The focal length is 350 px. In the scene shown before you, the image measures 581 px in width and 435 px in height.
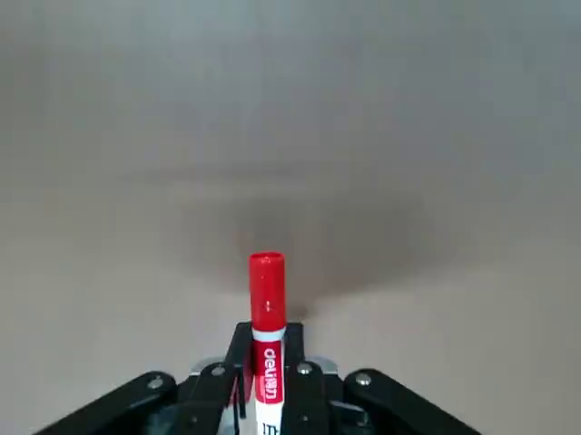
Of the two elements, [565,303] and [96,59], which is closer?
[565,303]

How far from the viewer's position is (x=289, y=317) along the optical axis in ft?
0.603

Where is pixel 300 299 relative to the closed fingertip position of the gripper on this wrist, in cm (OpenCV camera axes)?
(1.3, -1.2, 2.9)

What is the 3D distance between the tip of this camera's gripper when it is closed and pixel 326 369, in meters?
0.030

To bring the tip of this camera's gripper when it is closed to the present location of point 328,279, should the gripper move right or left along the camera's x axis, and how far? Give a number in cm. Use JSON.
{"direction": "right", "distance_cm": 2.8}

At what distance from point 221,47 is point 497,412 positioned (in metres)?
0.243

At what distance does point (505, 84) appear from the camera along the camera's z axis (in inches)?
7.44

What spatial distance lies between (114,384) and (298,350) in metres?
0.119

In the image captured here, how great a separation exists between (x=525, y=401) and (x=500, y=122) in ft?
0.476

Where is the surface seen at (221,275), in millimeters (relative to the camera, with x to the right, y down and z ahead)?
(-37, 30, 187)

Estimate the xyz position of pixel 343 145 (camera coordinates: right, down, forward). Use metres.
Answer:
(0.028, -0.040, 0.190)

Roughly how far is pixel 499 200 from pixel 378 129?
74 millimetres

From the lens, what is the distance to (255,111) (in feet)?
0.634

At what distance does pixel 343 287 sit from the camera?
7.25 inches

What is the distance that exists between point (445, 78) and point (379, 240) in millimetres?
96

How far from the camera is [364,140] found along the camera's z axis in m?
0.190

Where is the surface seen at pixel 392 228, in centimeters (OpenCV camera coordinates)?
(5.3, 0.5, 18.5)

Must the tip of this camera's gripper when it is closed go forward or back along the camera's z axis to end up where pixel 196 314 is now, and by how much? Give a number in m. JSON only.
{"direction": "forward", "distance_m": 0.030}

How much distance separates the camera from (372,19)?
0.639ft

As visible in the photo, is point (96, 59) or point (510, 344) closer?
point (510, 344)

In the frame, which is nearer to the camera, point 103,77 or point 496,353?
point 496,353

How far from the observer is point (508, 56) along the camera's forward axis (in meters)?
0.190

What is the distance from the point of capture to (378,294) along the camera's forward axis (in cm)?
18.3

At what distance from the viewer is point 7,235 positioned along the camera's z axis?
193 mm

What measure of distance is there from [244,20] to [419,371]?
213 mm
